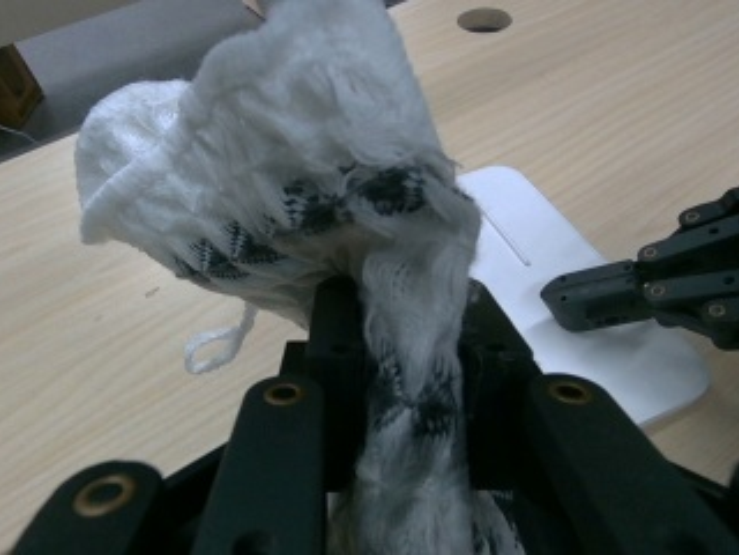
the white knitted cloth near x=273, y=149 observed depth: 8.2 centimetres
the point at x=523, y=126 distance to camera: 36.3 centimetres
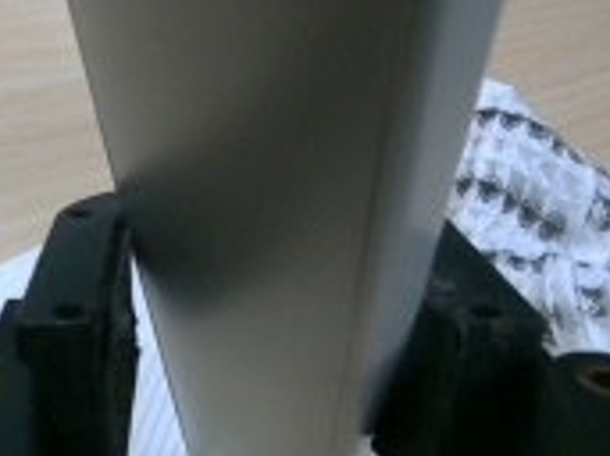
the point at x=401, y=350 observed depth: 8.3 centimetres
the point at x=497, y=340 distance to camera: 7.9 centimetres
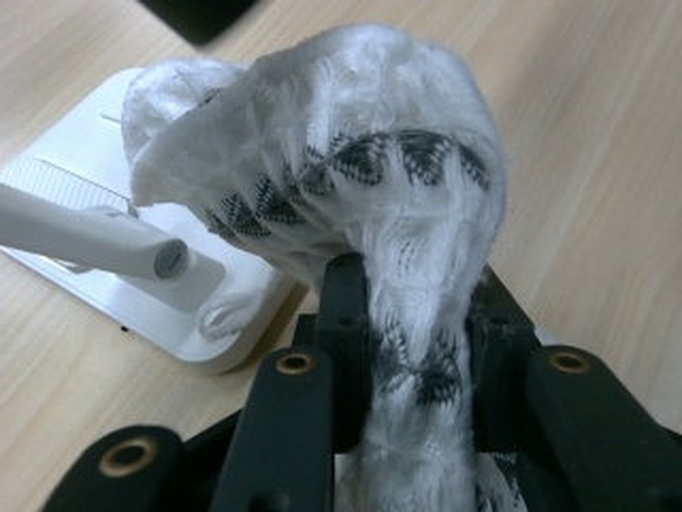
the white cloth near x=342, y=169 observed depth: 7.9 centimetres
the point at x=482, y=404 distance to camera: 7.9 centimetres
